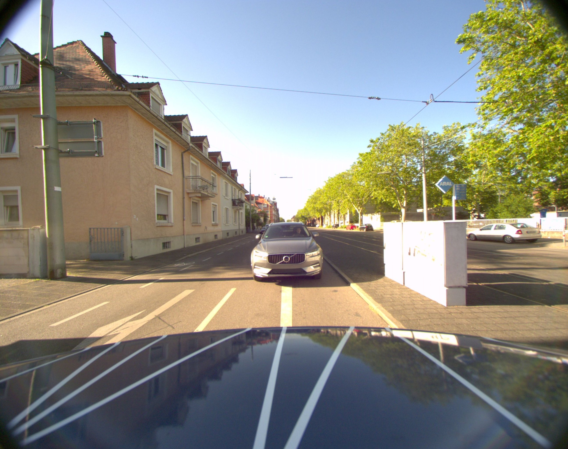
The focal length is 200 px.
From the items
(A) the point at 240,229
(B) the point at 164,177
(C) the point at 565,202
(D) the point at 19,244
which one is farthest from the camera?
(C) the point at 565,202

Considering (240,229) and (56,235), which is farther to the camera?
(240,229)

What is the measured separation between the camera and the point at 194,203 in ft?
53.1

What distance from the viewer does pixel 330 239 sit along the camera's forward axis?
19.1 meters

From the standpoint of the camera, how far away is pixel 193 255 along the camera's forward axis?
37.7 feet

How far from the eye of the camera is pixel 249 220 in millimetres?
38274

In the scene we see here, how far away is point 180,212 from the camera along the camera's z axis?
539 inches

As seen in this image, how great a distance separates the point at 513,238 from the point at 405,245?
1580 centimetres

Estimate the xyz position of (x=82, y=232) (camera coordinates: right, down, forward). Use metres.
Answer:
(-9.42, 0.26, 9.25)

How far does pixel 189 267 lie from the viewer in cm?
860

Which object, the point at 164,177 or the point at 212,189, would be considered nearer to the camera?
the point at 164,177

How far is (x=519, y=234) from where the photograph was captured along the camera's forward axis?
13288mm

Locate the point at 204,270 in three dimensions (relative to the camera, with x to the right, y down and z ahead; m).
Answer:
(-3.18, 1.72, 7.87)

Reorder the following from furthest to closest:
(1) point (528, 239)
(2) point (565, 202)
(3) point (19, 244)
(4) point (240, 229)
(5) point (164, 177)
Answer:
(2) point (565, 202), (4) point (240, 229), (1) point (528, 239), (5) point (164, 177), (3) point (19, 244)

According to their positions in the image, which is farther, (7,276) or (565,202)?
(565,202)

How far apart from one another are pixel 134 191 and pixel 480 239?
77.5 ft

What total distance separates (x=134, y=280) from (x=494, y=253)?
48.0ft

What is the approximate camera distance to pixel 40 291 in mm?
5345

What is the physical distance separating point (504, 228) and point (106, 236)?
24469mm

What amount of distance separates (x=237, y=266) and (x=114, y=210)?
6427mm

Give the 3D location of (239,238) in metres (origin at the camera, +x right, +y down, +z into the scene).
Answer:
(-5.55, 1.45, 24.08)

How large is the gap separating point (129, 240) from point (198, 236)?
6851 mm

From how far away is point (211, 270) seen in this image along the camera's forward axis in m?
7.78
